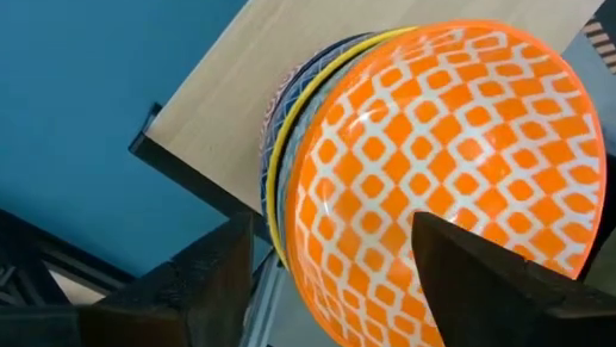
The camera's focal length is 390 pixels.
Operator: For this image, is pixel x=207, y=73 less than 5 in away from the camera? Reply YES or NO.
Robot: NO
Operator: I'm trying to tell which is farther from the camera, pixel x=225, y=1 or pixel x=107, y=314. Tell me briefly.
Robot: Of pixel x=225, y=1 and pixel x=107, y=314, the camera is farther from pixel x=225, y=1.
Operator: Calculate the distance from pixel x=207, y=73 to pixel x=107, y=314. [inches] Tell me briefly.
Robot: The real-world distance between pixel x=207, y=73 and pixel x=107, y=314 is approximately 7.5 in.
